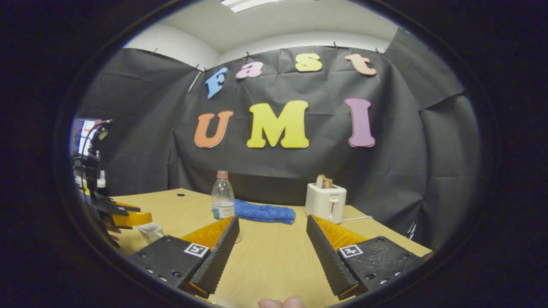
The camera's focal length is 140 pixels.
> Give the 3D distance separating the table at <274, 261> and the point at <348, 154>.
0.664 metres.
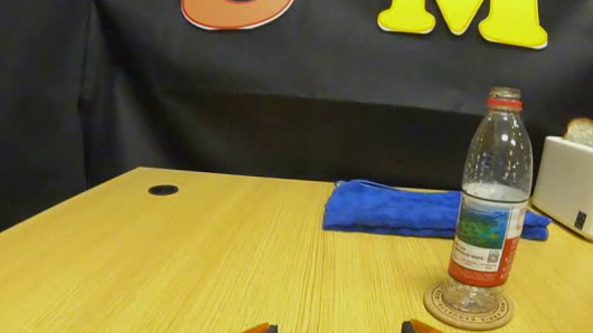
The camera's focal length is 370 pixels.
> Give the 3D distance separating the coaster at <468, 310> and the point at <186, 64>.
0.660 metres.
